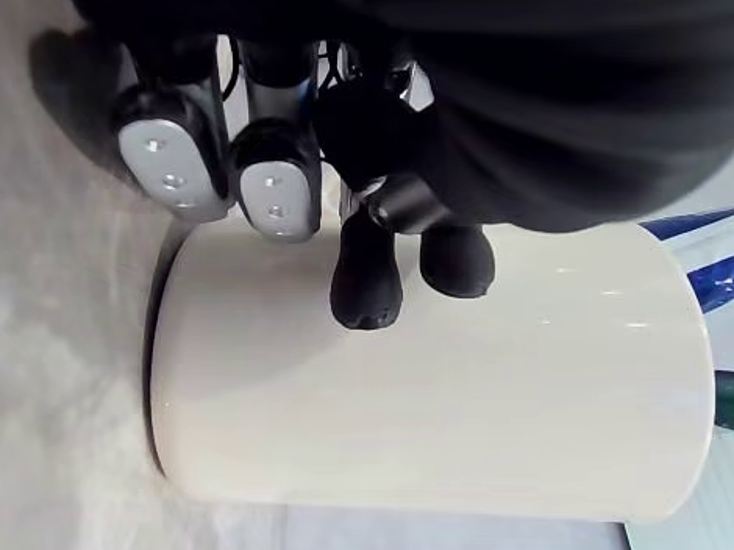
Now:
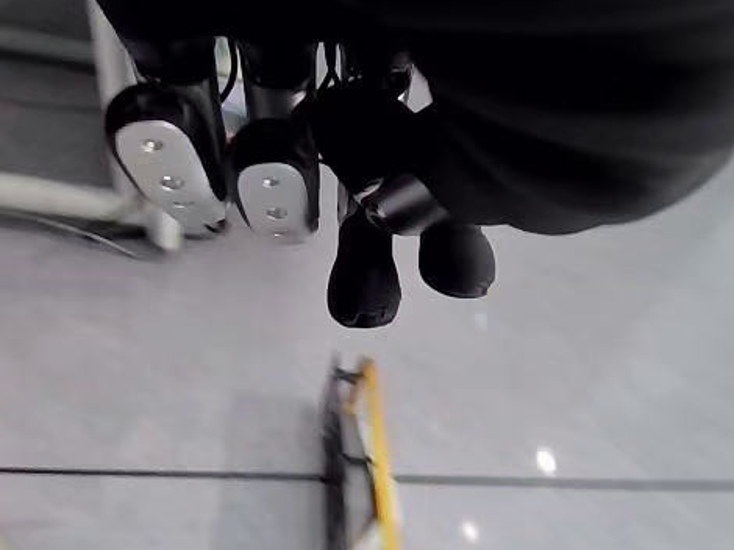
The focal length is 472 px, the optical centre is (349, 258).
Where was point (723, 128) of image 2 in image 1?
on the gripper
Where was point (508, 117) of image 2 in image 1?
on the gripper
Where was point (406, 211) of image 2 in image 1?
on the gripper
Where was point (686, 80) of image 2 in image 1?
on the gripper
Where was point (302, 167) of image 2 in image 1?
on the gripper
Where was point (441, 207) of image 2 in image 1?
on the gripper
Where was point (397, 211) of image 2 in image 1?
on the gripper
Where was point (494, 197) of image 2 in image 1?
on the gripper
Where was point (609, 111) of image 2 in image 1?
on the gripper
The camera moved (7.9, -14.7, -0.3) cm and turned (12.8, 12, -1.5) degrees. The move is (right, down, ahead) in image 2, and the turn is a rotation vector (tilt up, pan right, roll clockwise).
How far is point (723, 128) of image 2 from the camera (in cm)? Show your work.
Same point in image 1: it moves with the camera, so can't triangulate
Depth ~ 5.5 cm
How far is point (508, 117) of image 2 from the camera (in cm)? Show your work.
Same point in image 1: it moves with the camera, so can't triangulate
Depth ~ 6.3 cm
